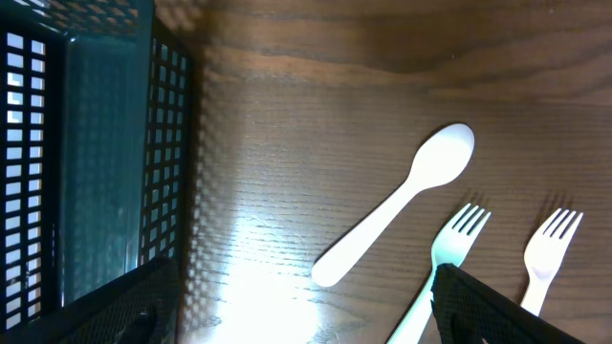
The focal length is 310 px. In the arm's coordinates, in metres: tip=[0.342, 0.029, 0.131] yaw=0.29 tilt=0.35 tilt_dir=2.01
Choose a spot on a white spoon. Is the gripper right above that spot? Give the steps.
White spoon: at (443, 156)
Spot straight below the gripper: (314, 201)
Gap right in the picture ≈ 0.092 m
Gap up in the picture ≈ 0.035 m
Picture right, in the arm's axes = (cos(yaw), sin(yaw)) = (cos(0.29), sin(0.29)) = (0.958, 0.286)
Picture up, in the arm's axes = (-sin(yaw), cos(yaw)) = (-0.286, 0.958)
Move = gap right * picture right + gap up * picture up = 0.092 * (0.958, 0.286) + 0.035 * (-0.286, 0.958) = (0.078, 0.060) m
Target = tip + move = (0.342, 0.029) + (0.078, 0.060) = (0.420, 0.089) m
Length of the move = sqrt(0.078^2 + 0.060^2) = 0.098 m
Lined up (within 0.02 m)? 0.098 >= 0.02, so no
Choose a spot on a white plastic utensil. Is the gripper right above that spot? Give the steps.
White plastic utensil: at (549, 243)
Spot straight below the gripper: (314, 201)
Gap right in the picture ≈ 0.171 m
Gap up in the picture ≈ -0.028 m
Picture right, in the arm's axes = (cos(yaw), sin(yaw)) = (cos(0.29), sin(0.29)) = (0.958, 0.286)
Picture up, in the arm's axes = (-sin(yaw), cos(yaw)) = (-0.286, 0.958)
Move = gap right * picture right + gap up * picture up = 0.171 * (0.958, 0.286) + (-0.028) * (-0.286, 0.958) = (0.172, 0.022) m
Target = tip + move = (0.342, 0.029) + (0.172, 0.022) = (0.514, 0.051) m
Length of the move = sqrt(0.172^2 + 0.022^2) = 0.173 m
Lined up (within 0.02 m)? 0.173 >= 0.02, so no
